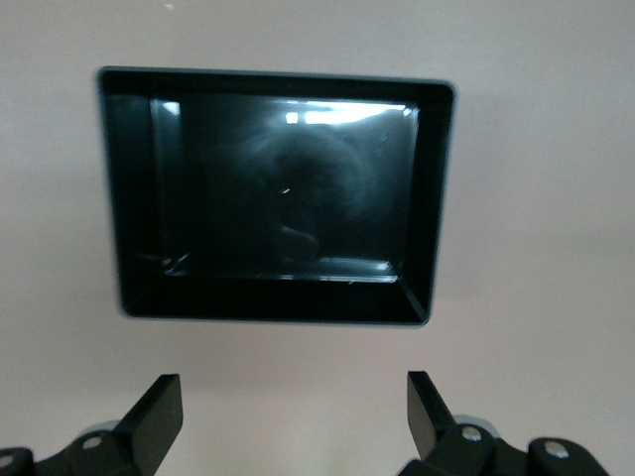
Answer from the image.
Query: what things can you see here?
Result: a black rectangular tray, a pale surface and two black gripper fingers.
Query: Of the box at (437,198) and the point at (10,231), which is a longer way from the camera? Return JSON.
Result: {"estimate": "point at (10,231)"}
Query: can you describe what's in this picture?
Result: an empty, shiny black rectangular tray sits on a pale surface, with two black gripper fingers poking in at the bottom of the view.
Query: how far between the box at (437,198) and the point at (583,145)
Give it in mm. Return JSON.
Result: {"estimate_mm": 211}
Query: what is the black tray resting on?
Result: it's resting on a plain, pale surface.
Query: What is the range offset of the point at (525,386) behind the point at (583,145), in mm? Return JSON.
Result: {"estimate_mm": 86}
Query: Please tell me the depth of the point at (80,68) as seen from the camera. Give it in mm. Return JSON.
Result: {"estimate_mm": 423}
